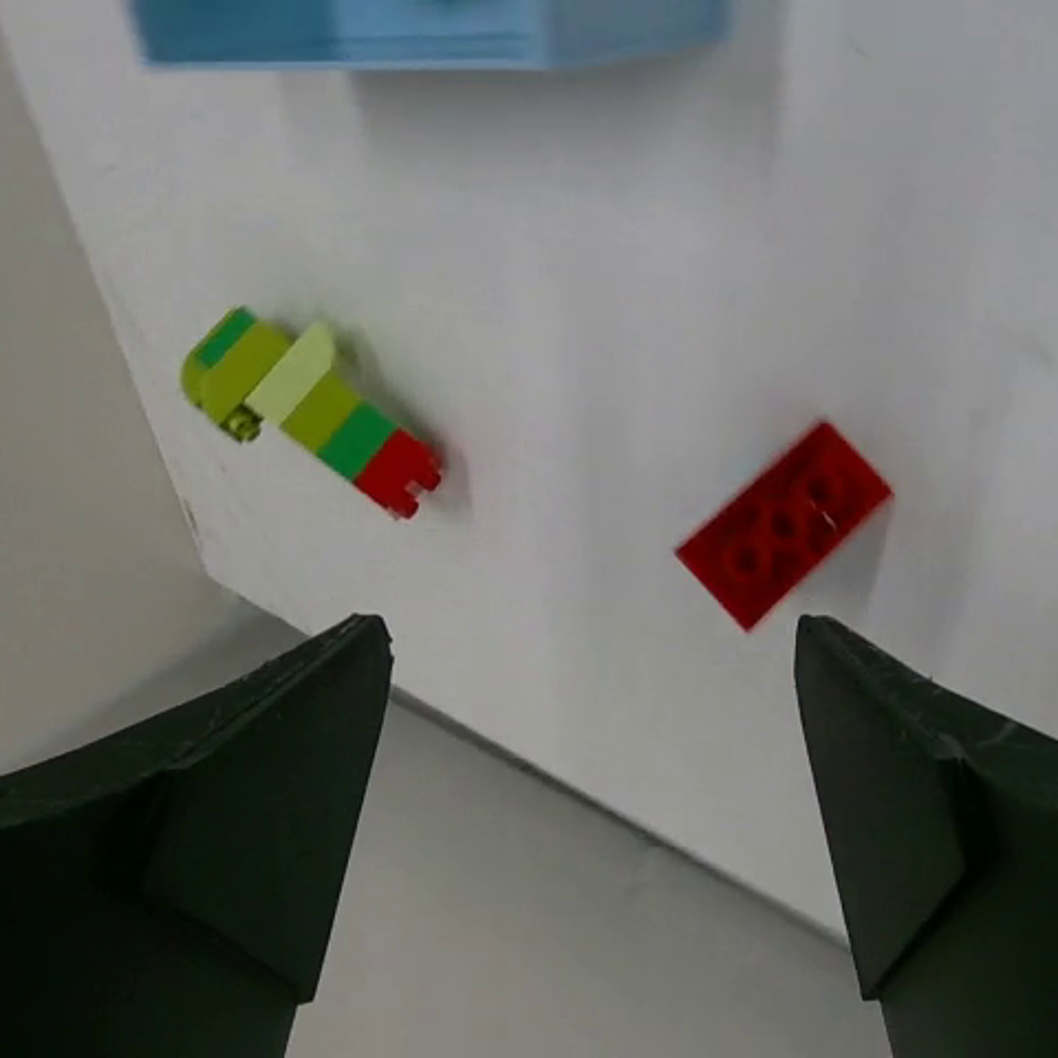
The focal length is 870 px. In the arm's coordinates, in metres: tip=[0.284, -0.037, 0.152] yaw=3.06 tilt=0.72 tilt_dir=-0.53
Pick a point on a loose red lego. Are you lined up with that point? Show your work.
Loose red lego: at (785, 525)
Where the gripper would land, going straight down: (907, 377)
Gap right in the picture ≈ -0.018 m
Gap up in the picture ≈ -0.042 m
Picture right, in the arm's axes = (cos(yaw), sin(yaw)) = (cos(3.06), sin(3.06)) = (-0.997, 0.082)
Picture up, in the arm's axes = (-sin(yaw), cos(yaw)) = (-0.082, -0.997)
Move = gap right * picture right + gap up * picture up = -0.018 * (-0.997, 0.082) + (-0.042) * (-0.082, -0.997) = (0.021, 0.040) m
New position = tip + move = (0.284, -0.037) + (0.021, 0.040) = (0.305, 0.003) m
Distance to move = sqrt(0.021^2 + 0.040^2) = 0.045 m
Lined up (within 0.02 m)? 0.045 >= 0.02, so no
